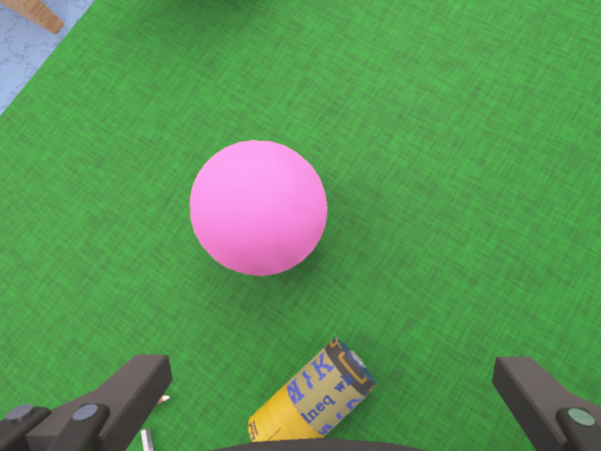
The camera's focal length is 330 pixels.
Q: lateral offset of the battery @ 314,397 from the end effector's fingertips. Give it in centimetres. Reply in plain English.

Should be 0.6 centimetres left.

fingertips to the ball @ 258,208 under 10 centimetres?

Yep

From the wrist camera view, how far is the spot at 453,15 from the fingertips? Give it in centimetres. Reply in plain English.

It's 19.7 centimetres.

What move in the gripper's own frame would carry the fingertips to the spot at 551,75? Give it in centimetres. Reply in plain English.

11.4 centimetres right, 9.8 centimetres up and 10.9 centimetres forward to get there.

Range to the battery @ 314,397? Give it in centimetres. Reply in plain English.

The camera is 12.7 centimetres from the battery @ 314,397.

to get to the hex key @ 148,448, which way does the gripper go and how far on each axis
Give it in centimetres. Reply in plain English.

8.4 centimetres left, 7.0 centimetres down and 3.2 centimetres forward in the hand's frame.

